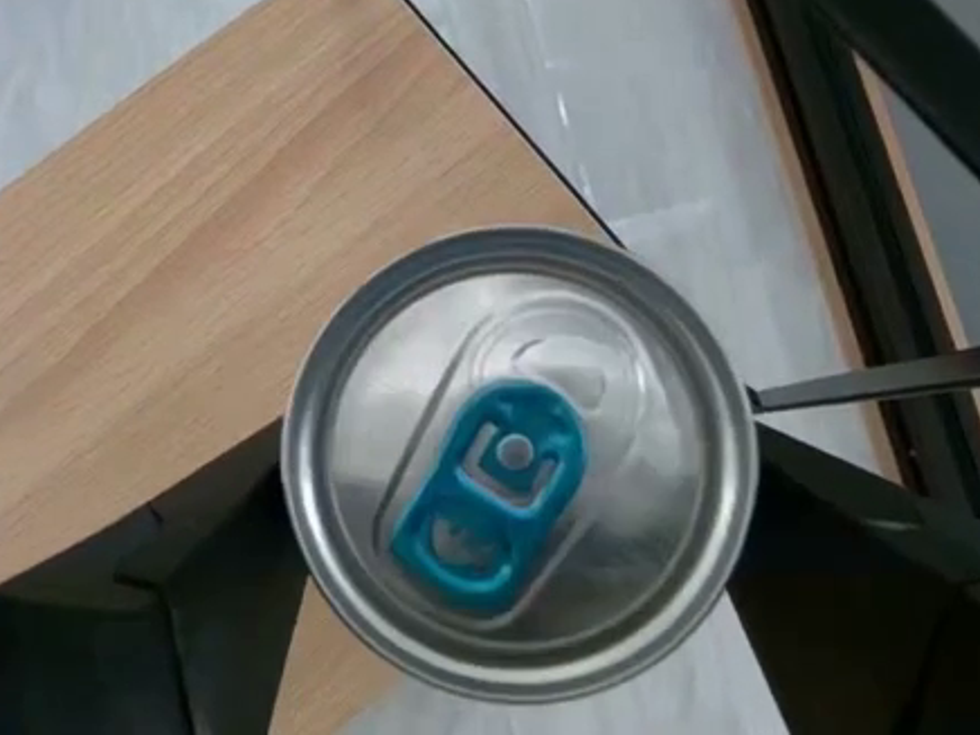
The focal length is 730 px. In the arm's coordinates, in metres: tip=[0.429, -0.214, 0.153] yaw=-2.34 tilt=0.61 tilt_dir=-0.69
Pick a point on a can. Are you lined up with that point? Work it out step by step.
Can: at (520, 450)
Spot straight below the gripper: (503, 452)
Gap right in the picture: about 0.001 m
Gap up in the picture: about -0.002 m
Picture right, in the arm's axes = (cos(yaw), sin(yaw)) = (cos(-2.34), sin(-2.34)) = (-0.696, -0.718)
Picture up, in the arm's axes = (-sin(yaw), cos(yaw)) = (0.718, -0.696)
Move = gap right * picture right + gap up * picture up = 0.001 * (-0.696, -0.718) + (-0.002) * (0.718, -0.696) = (-0.002, 0.001) m
Target = tip + move = (0.429, -0.214) + (-0.002, 0.001) = (0.427, -0.213) m
Distance to move = sqrt((-0.002)^2 + 0.001^2) = 0.002 m
Lined up (within 0.02 m)? 0.002 < 0.02, so yes
